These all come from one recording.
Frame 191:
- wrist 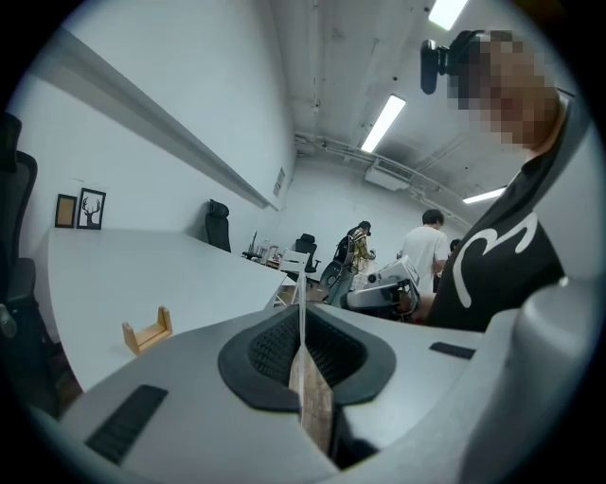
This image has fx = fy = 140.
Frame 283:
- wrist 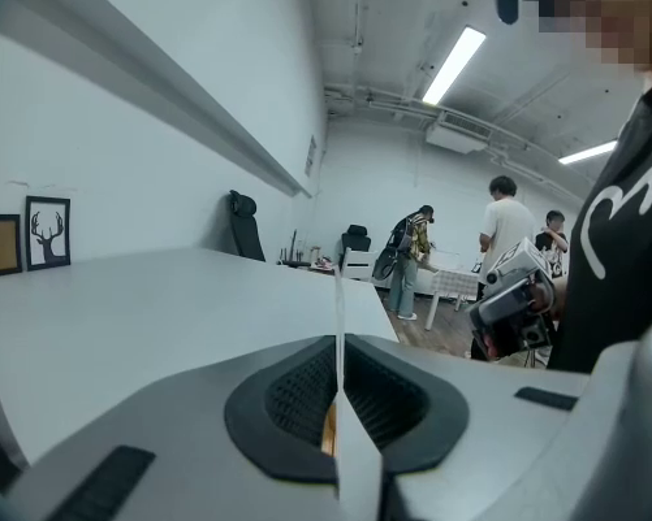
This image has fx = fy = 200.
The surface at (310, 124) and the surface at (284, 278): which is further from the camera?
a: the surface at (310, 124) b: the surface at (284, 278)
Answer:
a: the surface at (310, 124)
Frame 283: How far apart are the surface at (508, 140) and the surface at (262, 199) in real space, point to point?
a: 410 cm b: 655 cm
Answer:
a: 410 cm
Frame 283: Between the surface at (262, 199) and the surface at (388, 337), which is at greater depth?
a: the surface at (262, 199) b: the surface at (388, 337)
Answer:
a: the surface at (262, 199)
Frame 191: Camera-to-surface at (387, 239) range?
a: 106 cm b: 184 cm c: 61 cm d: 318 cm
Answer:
d: 318 cm
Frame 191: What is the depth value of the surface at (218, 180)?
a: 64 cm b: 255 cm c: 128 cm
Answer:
c: 128 cm
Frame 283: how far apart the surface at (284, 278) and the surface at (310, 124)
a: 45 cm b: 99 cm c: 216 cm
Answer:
c: 216 cm
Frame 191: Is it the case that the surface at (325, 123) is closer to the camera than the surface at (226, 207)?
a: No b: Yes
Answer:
a: No
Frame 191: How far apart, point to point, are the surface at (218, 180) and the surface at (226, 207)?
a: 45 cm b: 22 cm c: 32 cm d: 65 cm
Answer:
c: 32 cm
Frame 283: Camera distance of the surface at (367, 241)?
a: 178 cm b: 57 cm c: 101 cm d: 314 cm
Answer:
d: 314 cm
